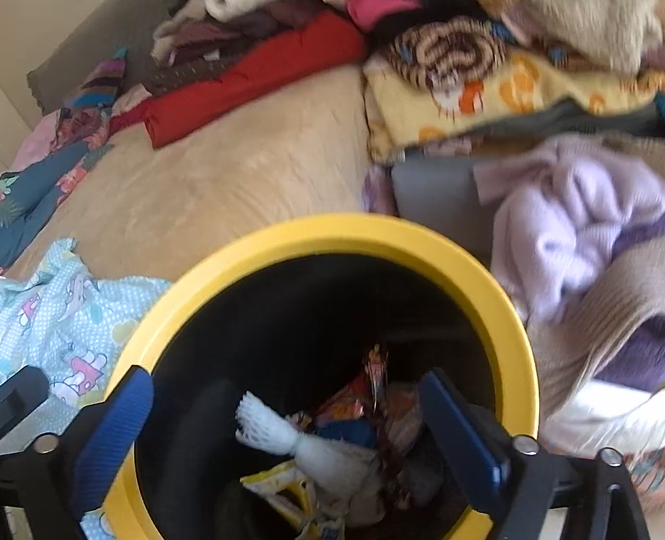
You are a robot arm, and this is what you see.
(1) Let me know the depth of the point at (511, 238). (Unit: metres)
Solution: around 0.352 meters
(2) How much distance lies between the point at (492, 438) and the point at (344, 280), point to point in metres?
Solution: around 0.196 meters
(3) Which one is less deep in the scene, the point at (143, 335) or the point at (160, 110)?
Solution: the point at (143, 335)
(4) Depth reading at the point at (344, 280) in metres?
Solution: around 0.266 meters
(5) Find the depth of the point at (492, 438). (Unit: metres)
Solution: around 0.076 meters
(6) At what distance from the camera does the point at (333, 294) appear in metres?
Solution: around 0.277 meters
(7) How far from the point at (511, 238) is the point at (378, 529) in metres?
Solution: around 0.331 meters
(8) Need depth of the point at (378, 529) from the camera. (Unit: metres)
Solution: around 0.266 meters
